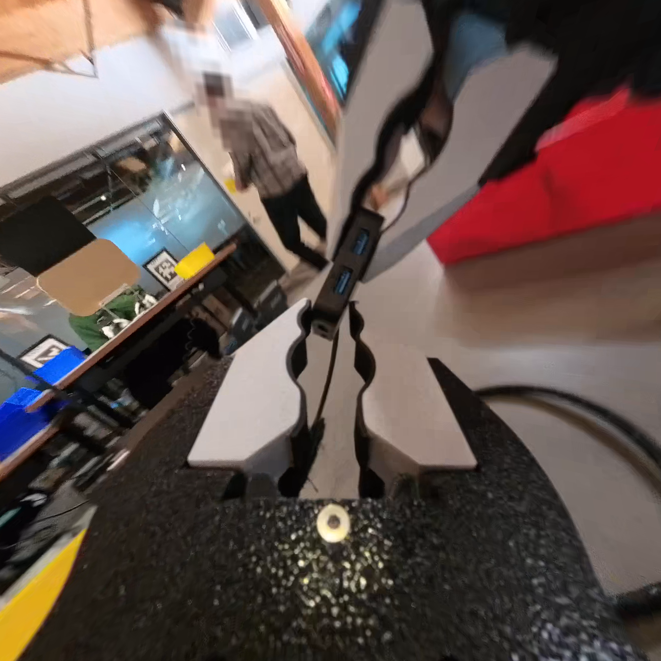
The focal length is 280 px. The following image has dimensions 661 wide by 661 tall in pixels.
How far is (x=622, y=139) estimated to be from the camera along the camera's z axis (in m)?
0.22

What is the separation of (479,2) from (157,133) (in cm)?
449.2

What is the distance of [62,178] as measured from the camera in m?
2.87

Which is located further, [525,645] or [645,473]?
[645,473]

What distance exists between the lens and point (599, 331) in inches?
7.99

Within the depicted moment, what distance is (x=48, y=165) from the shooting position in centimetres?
274.7

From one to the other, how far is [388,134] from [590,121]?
216 millimetres

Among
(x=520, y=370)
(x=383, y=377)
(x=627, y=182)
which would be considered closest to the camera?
(x=383, y=377)

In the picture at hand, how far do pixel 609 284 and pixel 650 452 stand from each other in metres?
0.15

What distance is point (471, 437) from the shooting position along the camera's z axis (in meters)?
0.07

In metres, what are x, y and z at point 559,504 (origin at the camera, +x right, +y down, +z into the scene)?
(0.047, 0.035, 0.056)

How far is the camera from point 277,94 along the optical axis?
4.20 metres

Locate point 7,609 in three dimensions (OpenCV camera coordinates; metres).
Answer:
(-0.213, 0.184, 0.183)

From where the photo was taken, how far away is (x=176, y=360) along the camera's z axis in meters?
1.64

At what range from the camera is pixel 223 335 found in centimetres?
377.8

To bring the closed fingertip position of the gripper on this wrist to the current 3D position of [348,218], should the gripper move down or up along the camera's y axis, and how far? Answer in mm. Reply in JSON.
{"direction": "up", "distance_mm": 38}

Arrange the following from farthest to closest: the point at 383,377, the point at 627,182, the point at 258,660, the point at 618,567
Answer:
1. the point at 627,182
2. the point at 618,567
3. the point at 383,377
4. the point at 258,660

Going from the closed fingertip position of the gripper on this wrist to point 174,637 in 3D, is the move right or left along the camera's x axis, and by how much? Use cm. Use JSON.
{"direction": "left", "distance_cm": 2.2}

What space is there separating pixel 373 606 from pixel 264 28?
5.96 m

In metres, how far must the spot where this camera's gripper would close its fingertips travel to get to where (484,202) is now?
0.26

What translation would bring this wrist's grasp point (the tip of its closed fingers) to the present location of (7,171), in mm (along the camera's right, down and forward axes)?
(-3010, -1467, 2429)

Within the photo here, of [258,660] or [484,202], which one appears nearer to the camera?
[258,660]

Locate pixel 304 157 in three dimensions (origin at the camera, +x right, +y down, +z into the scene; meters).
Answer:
(-0.419, -2.821, 4.532)

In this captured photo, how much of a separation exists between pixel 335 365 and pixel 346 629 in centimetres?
33.1

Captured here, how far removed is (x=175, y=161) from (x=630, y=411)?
4482mm

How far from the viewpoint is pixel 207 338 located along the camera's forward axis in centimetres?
220.1

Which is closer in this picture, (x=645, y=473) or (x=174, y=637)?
(x=174, y=637)
